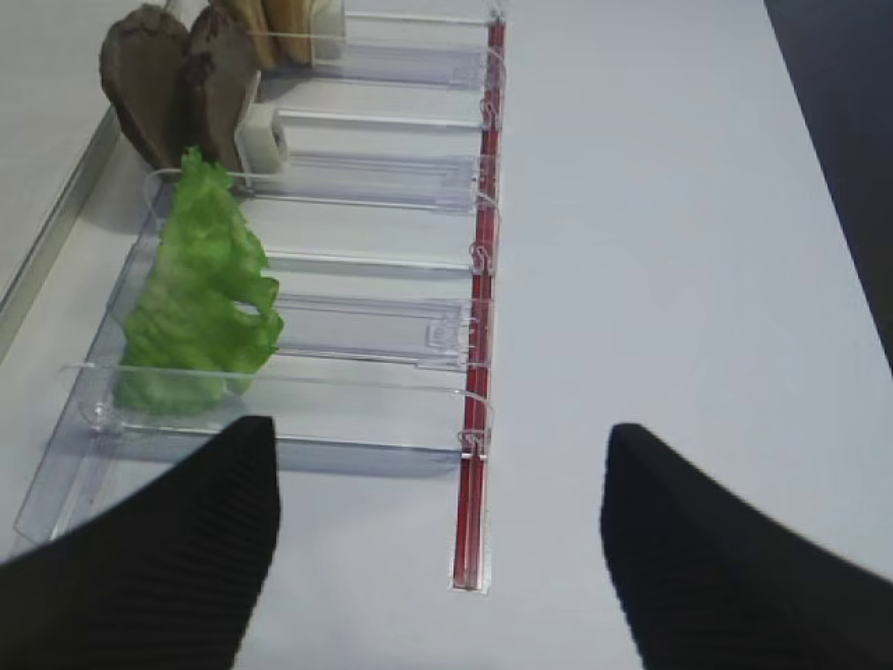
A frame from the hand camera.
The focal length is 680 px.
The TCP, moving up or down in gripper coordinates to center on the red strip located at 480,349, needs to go 74 mm down.
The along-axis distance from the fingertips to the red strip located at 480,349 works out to 205 mm.
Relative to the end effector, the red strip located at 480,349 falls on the right.
